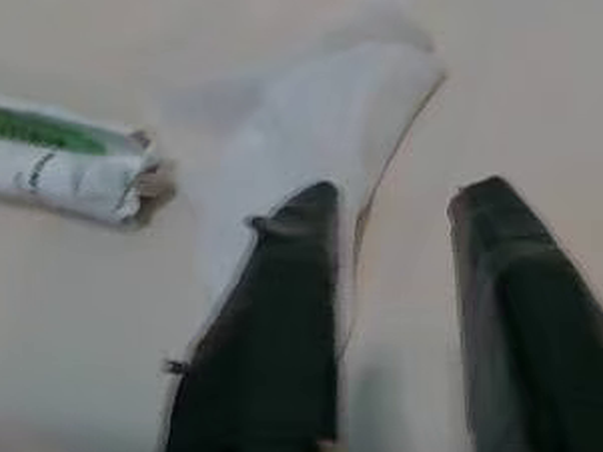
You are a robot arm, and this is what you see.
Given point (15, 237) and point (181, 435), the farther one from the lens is point (15, 237).
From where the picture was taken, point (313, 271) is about 80 millimetres away.
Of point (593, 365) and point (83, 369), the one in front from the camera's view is point (593, 365).
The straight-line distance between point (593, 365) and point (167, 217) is 169 millimetres.
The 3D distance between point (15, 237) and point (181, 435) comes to 193 millimetres.
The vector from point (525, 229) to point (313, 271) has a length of 25 millimetres.
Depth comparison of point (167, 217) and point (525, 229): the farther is point (167, 217).
